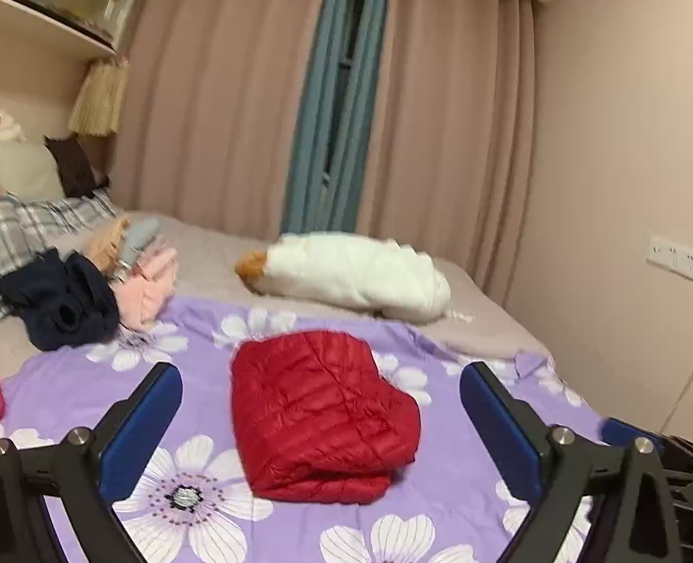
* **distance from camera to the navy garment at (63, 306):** 52.1 centimetres
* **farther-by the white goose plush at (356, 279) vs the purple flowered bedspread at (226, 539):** 58.2 centimetres
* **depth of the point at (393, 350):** 81.5 centimetres
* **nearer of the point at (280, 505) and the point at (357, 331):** the point at (280, 505)
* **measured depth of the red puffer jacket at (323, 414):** 42.2 centimetres
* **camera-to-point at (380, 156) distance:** 146.7 centimetres
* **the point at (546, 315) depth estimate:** 135.0 centimetres
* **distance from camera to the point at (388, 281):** 87.2 centimetres
